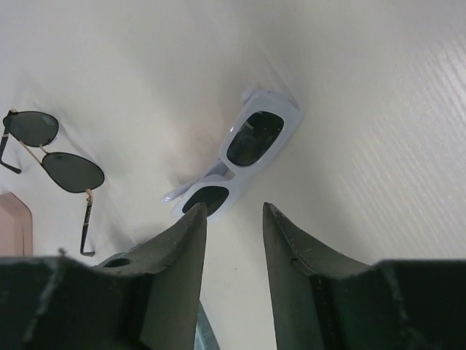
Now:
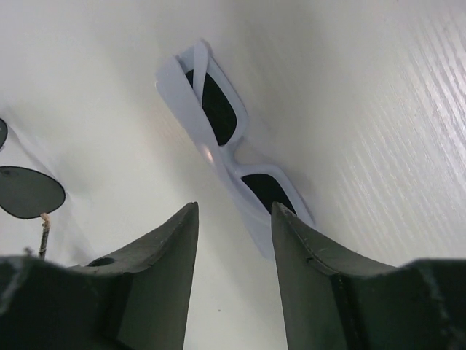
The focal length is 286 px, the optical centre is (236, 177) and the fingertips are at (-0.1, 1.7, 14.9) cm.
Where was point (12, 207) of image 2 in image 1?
[63, 183]
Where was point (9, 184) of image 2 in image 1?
[61, 166]
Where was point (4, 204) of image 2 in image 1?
[57, 180]
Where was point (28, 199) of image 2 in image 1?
[75, 178]
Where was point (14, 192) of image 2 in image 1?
[65, 172]
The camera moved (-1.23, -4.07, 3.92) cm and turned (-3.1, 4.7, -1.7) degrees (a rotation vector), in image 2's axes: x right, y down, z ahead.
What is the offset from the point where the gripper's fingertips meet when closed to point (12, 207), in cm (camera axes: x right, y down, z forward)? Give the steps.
In image 1: (63, 183)
Lens distortion: small
With the camera's turn undone = (63, 183) rotated by (3.1, -4.7, 1.7) degrees = (29, 162)
Disparity in y = 162 − 207 = -45 px
Pixels from centre = 162 − 177 = -15 px
Depth = (focal length × move down − pixels from centre × move ahead) / disparity = (286 × (-4.07) − (-15) × 3.92) / (-45) = (-1164.02 − (-58.8)) / (-45) = -1105.22 / (-45) = 24.6 cm
Right of the camera ≈ -19.6 cm
Down from the camera ≈ 2.6 cm
From the fingertips = (right, down, depth) − fingertips = (-19.6, 2.6, 24.6) − (-0.1, 1.7, 14.9) = (-19.5, 0.9, 9.7) cm
Between the fingers? no
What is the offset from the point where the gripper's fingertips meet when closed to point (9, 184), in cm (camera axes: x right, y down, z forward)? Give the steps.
In image 1: (61, 166)
Lens distortion: small
With the camera's turn undone = (61, 166) rotated by (3.1, -4.7, 1.7) degrees = (27, 144)
Disparity in y = 144 − 184 = -40 px
Pixels from centre = 144 − 177 = -33 px
Depth = (focal length × move down − pixels from centre × move ahead) / disparity = (286 × (-4.07) − (-33) × 3.92) / (-40) = (-1164.02 − (-129.36)) / (-40) = -1034.66 / (-40) = 25.9 cm
Right of the camera ≈ -20.9 cm
Down from the camera ≈ 0.7 cm
From the fingertips = (right, down, depth) − fingertips = (-20.9, 0.7, 25.9) − (-0.1, 1.7, 14.9) = (-20.8, -1.0, 11.0) cm
Between the fingers? no
